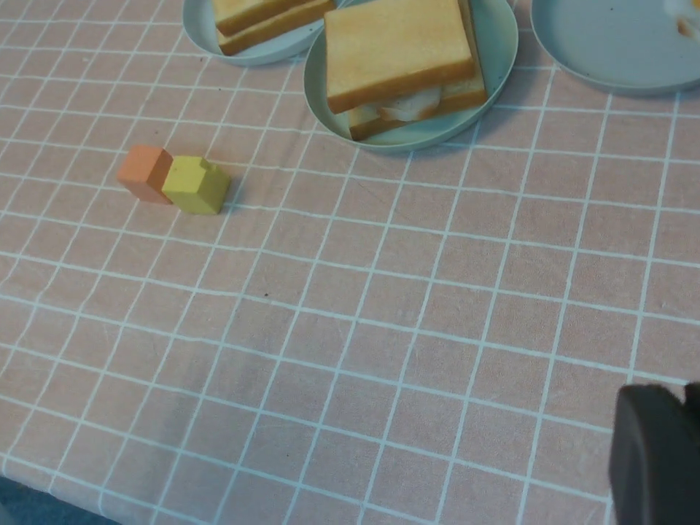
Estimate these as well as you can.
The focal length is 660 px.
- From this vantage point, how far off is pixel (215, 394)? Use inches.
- 19.5in
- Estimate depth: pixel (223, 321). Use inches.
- 20.5in
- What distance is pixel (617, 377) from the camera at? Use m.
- 0.398m
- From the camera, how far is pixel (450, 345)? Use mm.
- 447mm
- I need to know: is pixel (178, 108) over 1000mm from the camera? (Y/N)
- N
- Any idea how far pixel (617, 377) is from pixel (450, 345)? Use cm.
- 11.0cm
